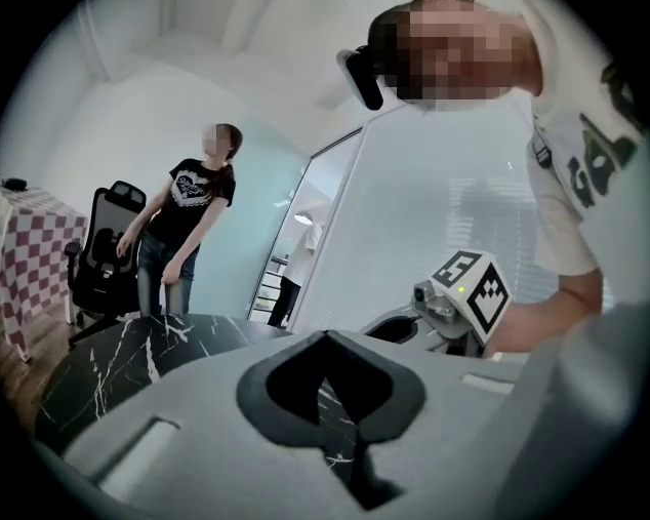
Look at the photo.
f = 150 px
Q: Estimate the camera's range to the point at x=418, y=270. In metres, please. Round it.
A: Somewhere near 0.54 m.
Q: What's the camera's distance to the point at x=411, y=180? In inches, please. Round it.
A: About 26 in.
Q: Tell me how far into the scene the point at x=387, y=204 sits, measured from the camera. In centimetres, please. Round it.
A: That's 74 cm.
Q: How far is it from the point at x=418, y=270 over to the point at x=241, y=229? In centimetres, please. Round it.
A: I'd say 168 cm.
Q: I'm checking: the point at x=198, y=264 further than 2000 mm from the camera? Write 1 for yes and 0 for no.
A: 0
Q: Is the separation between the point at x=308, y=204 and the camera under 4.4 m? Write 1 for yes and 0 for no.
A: 1
